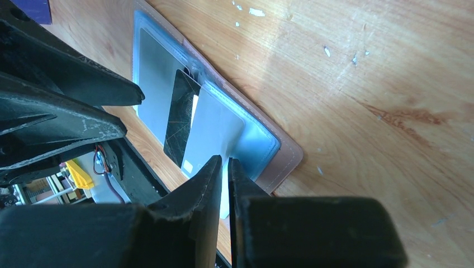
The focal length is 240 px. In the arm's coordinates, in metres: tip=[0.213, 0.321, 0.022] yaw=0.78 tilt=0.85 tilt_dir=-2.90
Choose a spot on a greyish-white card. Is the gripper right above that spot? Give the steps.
Greyish-white card: pixel (215, 131)
Spot straight below the gripper: (236, 155)
Offset right in the picture ≈ -0.011 m
Offset up in the picture ≈ 0.016 m
Picture right, in the arm's axes = (cos(yaw), sin(yaw)) = (cos(0.78), sin(0.78)) = (0.711, 0.703)
Picture up, in the arm's axes = (-sin(yaw), cos(yaw)) = (-0.703, 0.711)
Move = offset right × picture right + offset up × picture up = -0.011 × (0.711, 0.703) + 0.016 × (-0.703, 0.711) = (-0.019, 0.004) m
Target = tip + move = (0.213, 0.321) + (-0.019, 0.004) = (0.194, 0.325) m
Length of the move = √((-0.019)² + 0.004²) = 0.019 m
Lined up (within 0.02 m)? 0.019 < 0.02, so yes
